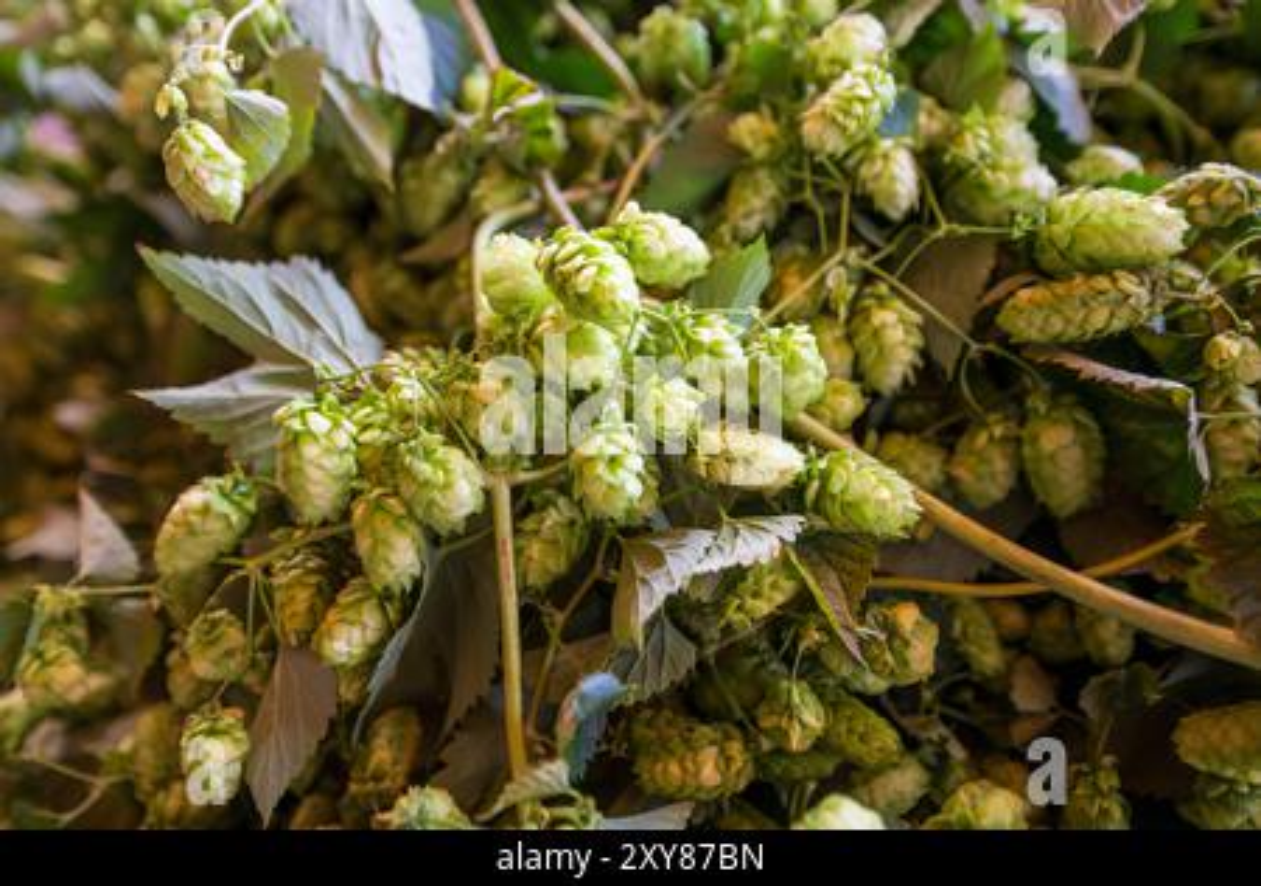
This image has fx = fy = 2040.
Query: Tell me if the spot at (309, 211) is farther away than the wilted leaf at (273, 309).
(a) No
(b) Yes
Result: (b)
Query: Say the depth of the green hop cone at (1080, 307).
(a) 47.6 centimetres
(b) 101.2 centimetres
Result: (a)
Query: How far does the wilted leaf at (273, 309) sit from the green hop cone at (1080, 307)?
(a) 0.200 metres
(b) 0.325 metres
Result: (a)
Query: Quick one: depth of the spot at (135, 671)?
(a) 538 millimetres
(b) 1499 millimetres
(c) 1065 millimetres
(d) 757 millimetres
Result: (a)
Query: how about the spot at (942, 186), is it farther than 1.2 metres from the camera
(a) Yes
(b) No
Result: (b)
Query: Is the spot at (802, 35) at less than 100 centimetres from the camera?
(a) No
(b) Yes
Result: (b)
